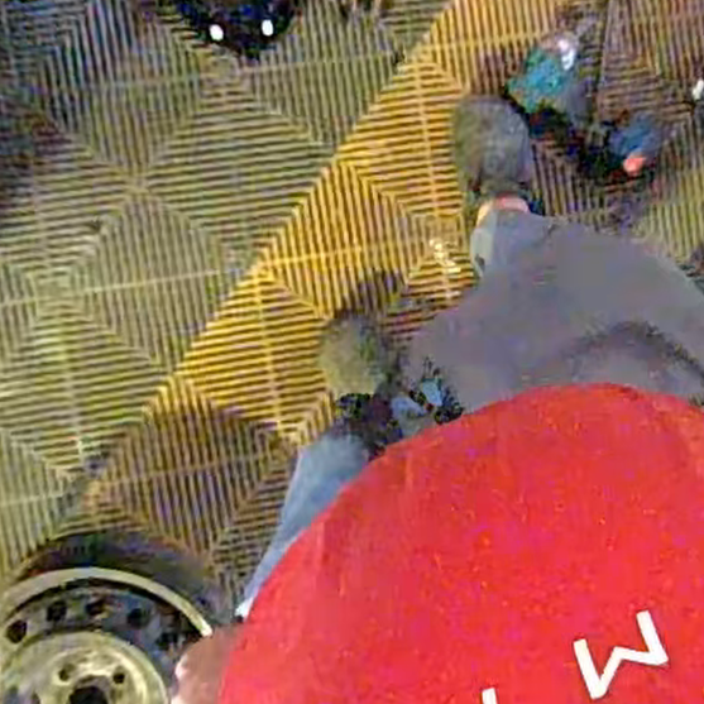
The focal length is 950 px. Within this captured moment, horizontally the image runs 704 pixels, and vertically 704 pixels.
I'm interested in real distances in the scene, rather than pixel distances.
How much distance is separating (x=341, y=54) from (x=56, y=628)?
889 millimetres

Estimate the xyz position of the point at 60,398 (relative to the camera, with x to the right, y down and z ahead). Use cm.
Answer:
(-41.2, 6.3, 144.9)

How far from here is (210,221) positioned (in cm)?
142.0

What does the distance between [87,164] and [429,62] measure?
512 millimetres

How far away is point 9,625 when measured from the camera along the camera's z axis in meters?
1.340

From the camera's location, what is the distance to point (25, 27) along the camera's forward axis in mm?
1365

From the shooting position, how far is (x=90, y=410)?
4.772ft

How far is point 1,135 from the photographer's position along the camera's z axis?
1394mm

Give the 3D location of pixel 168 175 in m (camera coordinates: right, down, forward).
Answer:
(-0.257, -0.258, 1.410)

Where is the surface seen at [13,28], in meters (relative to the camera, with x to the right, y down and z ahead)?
(-0.458, -0.449, 1.364)

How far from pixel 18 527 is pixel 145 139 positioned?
586 mm

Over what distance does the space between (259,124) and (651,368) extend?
0.961 m

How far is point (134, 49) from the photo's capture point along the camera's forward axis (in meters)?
1.367

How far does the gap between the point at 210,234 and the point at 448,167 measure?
0.363 metres

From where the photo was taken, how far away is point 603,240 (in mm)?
741

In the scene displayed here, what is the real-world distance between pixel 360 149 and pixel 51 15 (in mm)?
460

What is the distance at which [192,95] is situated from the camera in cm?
138.7

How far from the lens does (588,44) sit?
1.363 m
